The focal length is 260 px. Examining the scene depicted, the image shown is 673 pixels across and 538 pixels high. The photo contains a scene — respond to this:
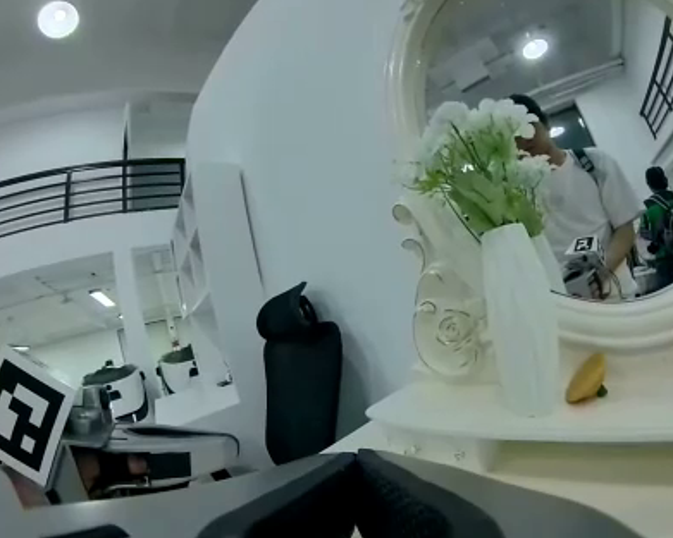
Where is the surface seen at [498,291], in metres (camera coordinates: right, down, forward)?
(0.163, 0.018, 0.234)

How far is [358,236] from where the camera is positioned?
0.665 m

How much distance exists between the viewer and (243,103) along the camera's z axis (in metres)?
1.351

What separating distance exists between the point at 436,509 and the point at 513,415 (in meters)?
0.260

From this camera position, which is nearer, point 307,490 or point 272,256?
point 307,490

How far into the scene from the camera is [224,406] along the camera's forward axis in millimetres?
959

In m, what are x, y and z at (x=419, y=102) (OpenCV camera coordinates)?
(0.134, -0.293, 0.413)

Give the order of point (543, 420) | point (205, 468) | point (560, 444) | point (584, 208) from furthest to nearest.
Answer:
1. point (584, 208)
2. point (560, 444)
3. point (543, 420)
4. point (205, 468)

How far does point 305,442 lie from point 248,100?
5.171ft

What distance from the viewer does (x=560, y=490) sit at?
155 millimetres

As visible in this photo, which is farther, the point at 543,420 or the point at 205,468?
the point at 543,420

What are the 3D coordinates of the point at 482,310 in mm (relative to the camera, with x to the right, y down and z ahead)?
(210, 54, 336)

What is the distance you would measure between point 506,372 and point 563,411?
0.265ft

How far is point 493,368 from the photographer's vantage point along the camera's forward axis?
0.321 meters

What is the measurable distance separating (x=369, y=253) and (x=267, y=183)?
0.678m

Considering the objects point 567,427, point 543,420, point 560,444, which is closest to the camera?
point 567,427

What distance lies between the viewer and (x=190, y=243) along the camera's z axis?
4.245ft

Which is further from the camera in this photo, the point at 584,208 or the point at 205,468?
the point at 584,208

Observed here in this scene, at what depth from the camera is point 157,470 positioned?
11.6 centimetres

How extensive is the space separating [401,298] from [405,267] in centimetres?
6.9

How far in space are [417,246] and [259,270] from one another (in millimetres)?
949

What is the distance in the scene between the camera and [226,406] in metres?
0.951

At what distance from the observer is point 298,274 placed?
92.0 cm
